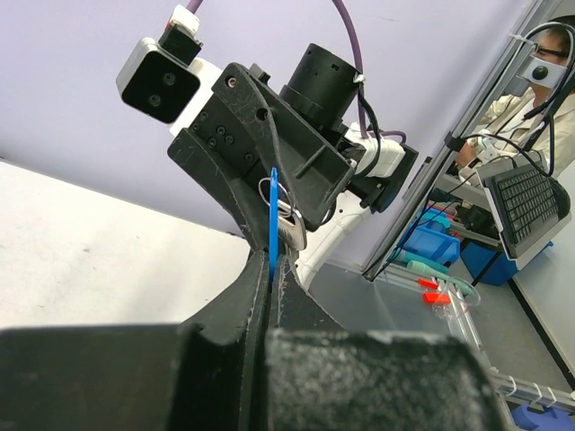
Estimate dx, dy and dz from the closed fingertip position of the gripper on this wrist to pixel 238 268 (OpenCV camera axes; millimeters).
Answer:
(-101, 94, 648)

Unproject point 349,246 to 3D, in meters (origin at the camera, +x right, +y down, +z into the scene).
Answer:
(0.165, 0.069, 0.907)

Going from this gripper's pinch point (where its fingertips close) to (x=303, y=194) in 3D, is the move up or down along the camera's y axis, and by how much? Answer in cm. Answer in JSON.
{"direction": "up", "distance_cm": 3.0}

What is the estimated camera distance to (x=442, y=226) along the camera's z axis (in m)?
1.145

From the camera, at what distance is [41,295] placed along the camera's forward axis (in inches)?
23.66

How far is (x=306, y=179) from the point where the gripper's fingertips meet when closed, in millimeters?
65

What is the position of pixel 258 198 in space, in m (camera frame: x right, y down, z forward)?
(-0.016, -0.012, 0.211)

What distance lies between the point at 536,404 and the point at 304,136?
0.888 m

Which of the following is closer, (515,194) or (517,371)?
(515,194)

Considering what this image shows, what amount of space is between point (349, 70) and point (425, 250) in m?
0.927

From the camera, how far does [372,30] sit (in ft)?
2.094

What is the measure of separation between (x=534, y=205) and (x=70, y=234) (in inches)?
36.80

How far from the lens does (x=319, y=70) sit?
0.278 m

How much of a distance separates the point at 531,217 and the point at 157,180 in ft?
2.664

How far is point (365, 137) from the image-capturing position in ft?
1.339

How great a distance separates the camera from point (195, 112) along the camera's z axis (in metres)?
0.246

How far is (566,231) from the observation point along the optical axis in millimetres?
2296

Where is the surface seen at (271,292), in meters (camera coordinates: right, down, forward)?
(-0.004, 0.021, 0.101)

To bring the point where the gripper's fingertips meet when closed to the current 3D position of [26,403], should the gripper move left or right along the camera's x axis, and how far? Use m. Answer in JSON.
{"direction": "left", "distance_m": 0.017}

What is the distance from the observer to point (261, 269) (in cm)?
11.9

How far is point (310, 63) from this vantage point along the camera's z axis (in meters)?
0.282

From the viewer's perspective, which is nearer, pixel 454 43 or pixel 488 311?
pixel 454 43

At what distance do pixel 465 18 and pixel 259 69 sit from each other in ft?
1.869

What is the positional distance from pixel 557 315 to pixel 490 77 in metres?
2.261

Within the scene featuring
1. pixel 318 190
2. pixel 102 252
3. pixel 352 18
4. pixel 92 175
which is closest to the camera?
pixel 318 190

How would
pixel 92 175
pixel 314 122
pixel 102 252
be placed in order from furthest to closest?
pixel 92 175
pixel 102 252
pixel 314 122
